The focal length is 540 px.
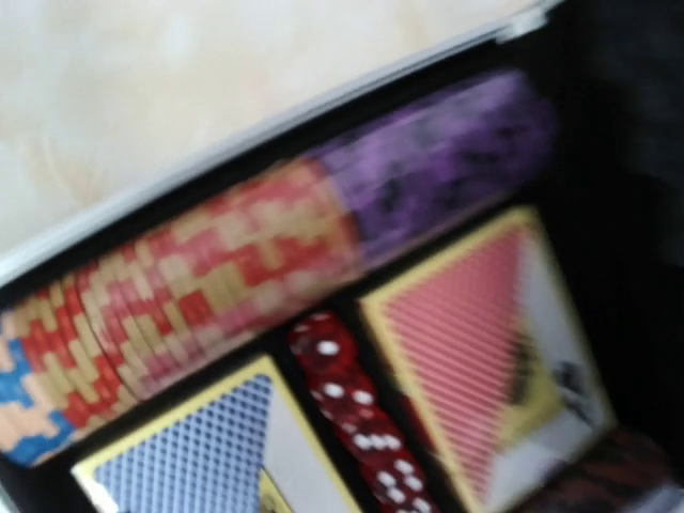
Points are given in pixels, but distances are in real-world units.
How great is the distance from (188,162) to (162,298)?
0.06 meters

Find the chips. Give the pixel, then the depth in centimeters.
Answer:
(247, 268), 13.0 centimeters

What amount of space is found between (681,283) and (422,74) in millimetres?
113

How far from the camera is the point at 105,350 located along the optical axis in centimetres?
12.1

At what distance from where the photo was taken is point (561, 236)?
174 millimetres

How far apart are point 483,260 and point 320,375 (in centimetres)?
6.2

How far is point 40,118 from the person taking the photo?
0.506ft

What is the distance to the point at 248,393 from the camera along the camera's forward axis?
14.9 centimetres

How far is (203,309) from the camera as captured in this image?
12.8 cm

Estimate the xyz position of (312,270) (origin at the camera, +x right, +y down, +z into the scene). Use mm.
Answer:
(-6, 4, 137)

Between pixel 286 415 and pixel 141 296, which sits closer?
pixel 141 296

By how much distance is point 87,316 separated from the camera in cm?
12.1

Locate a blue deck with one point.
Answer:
[204,450]

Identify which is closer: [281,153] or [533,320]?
[281,153]

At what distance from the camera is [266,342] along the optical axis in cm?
15.8

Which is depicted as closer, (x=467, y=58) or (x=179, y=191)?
(x=179, y=191)

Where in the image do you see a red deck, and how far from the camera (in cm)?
(470, 332), 16.9 cm

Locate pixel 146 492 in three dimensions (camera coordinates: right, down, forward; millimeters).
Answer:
(-53, 66, 141)

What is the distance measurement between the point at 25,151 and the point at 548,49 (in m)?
0.17

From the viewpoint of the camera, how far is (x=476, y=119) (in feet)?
0.49
